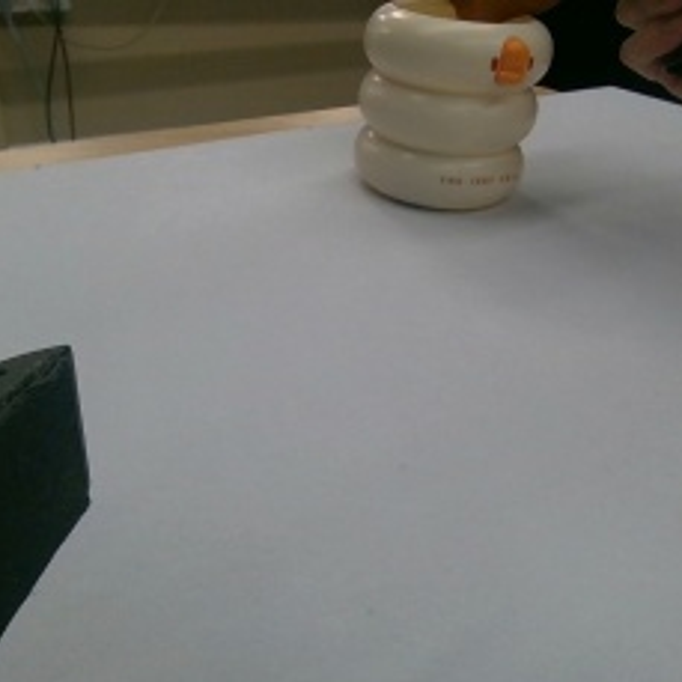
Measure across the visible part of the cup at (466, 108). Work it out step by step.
Real size: about 10.1 cm
Edge pixels: (358, 92), (535, 119)
Size in pixels = sqrt((535 - 358)^2 + (119 - 92)^2) = 179 px
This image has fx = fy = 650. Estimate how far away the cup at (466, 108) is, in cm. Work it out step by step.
Distance = focal length * real size / size in pixels = 650 * 10.1 / 179 = 36.7 cm
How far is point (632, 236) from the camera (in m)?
0.370
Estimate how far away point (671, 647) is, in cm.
16.2
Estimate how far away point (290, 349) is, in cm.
25.5
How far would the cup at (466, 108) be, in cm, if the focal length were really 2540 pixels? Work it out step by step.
Distance = focal length * real size / size in pixels = 2540 * 10.1 / 179 = 143.3 cm
